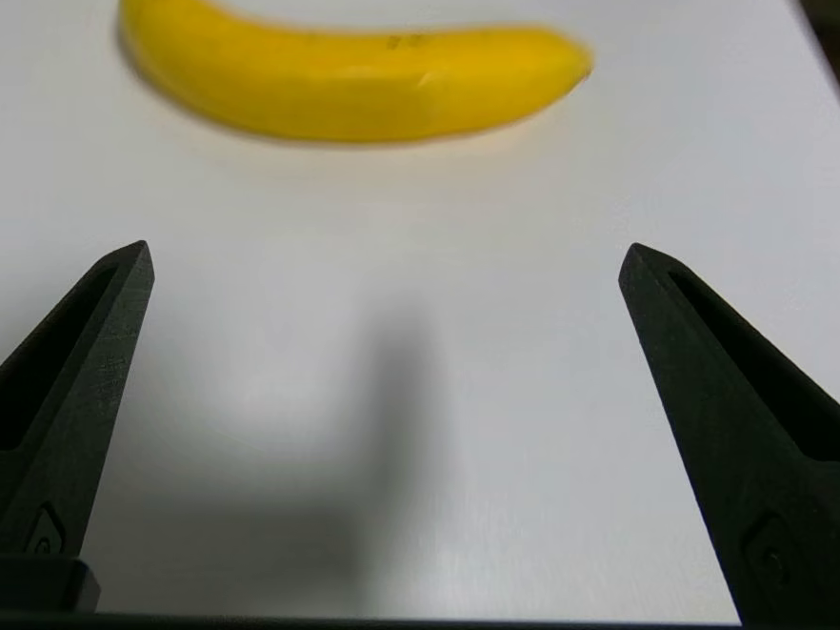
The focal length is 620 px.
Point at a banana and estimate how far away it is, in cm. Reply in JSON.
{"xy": [290, 83], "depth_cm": 21.7}
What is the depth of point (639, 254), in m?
0.112
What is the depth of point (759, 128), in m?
0.295
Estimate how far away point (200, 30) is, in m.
0.218
